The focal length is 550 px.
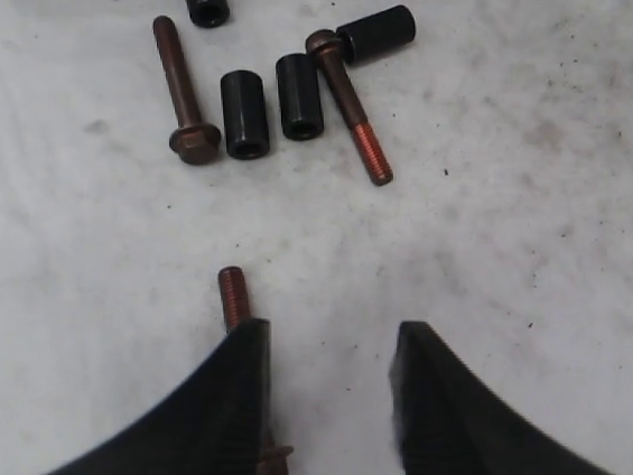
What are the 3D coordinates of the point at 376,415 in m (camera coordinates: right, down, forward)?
(0.021, 0.062, 0.198)

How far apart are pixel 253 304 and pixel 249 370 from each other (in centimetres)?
11.0

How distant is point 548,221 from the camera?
0.771ft

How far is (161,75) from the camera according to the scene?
0.24m

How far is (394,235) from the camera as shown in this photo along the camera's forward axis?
22.4 centimetres

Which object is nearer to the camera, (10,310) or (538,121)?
(10,310)

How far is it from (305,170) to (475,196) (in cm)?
7.4

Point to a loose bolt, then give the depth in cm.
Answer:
[232,297], 20.1 cm

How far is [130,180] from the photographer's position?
0.22m

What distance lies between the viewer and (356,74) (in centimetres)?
25.2

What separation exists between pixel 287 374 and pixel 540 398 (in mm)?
94

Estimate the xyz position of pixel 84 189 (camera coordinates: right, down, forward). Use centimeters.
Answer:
(-9.0, -1.9, 21.7)

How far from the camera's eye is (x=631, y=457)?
20.3 centimetres

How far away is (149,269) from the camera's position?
208mm

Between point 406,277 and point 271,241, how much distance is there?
55 mm

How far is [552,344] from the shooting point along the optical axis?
0.706 ft

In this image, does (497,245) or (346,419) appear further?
(497,245)

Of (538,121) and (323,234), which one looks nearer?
(323,234)
